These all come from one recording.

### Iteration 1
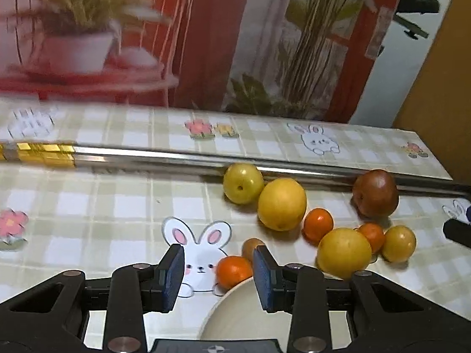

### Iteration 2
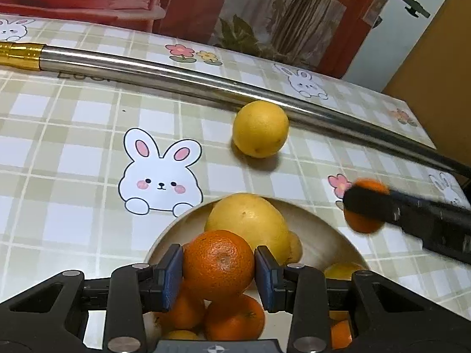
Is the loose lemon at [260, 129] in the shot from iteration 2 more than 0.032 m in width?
Yes
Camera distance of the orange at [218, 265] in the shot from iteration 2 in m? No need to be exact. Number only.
0.13
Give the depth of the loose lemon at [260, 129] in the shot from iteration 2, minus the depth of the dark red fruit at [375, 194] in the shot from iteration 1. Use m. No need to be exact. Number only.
-0.08
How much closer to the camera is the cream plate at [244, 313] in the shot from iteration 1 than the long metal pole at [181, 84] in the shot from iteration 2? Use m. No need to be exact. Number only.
0.07
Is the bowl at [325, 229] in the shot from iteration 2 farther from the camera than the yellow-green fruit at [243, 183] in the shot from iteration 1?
No
